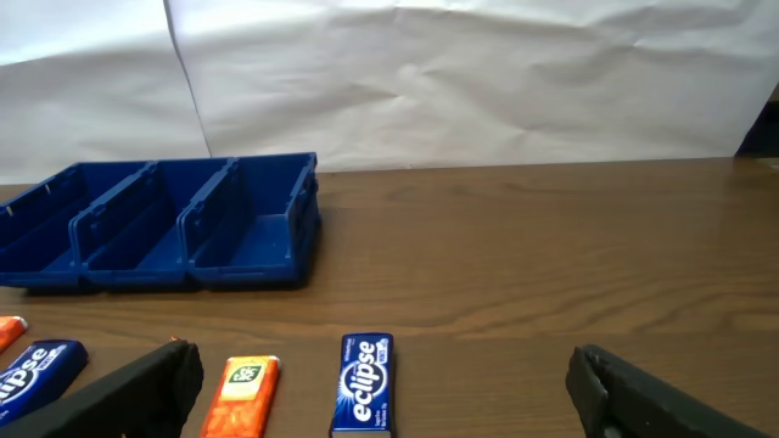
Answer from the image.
Nudging the blue three-compartment tray at (x=130, y=223) so it sits further from the image's vertical centre line means moving it which way, right or left?
=> left
Would the blue three-compartment tray at (x=130, y=223) survive a crop that discards the left half of the image?
=> no
